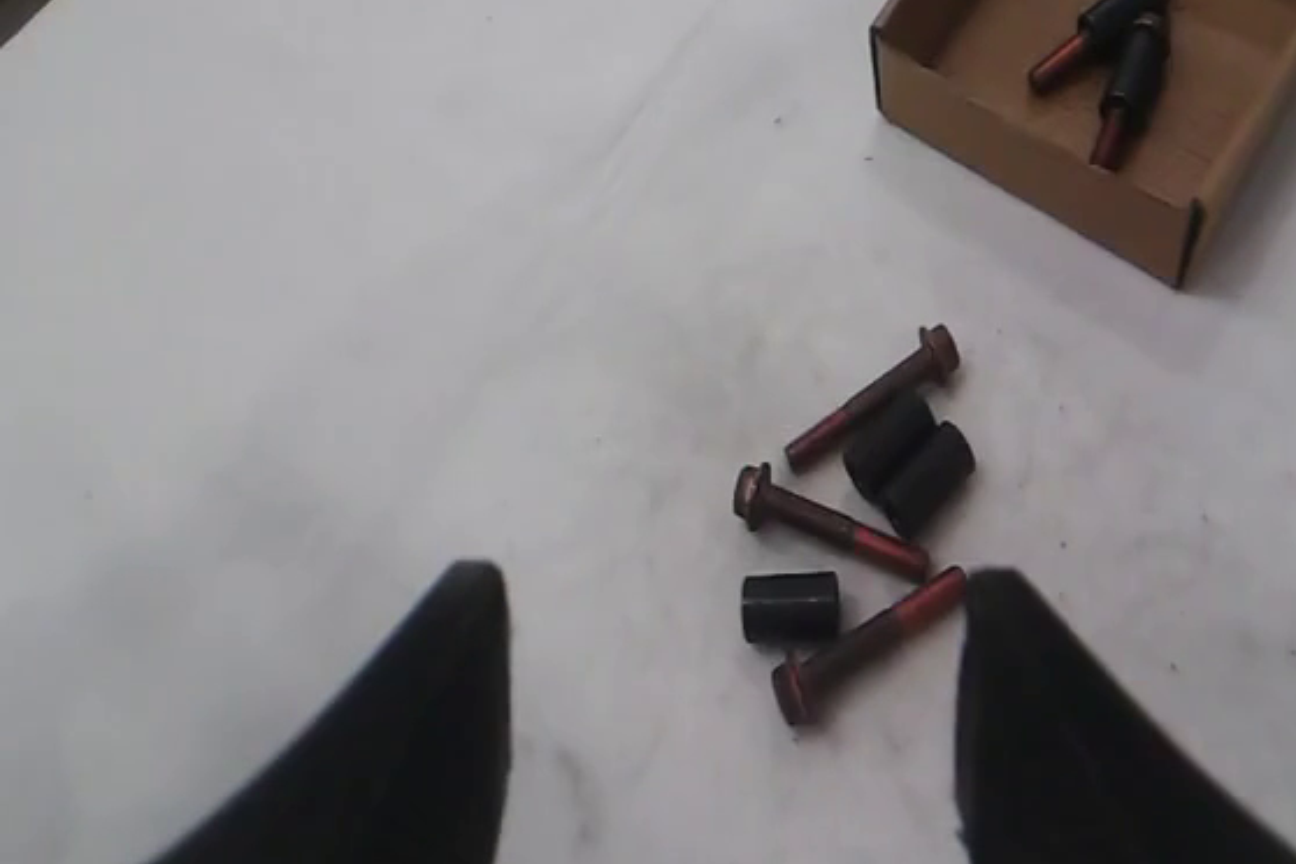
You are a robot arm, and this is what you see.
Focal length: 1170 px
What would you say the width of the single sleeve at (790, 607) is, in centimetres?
Around 2.1 cm, I'd say.

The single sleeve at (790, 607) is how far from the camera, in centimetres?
Somewhere near 37.4 cm.

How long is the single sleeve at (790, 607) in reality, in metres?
I make the single sleeve at (790, 607) about 0.031 m.

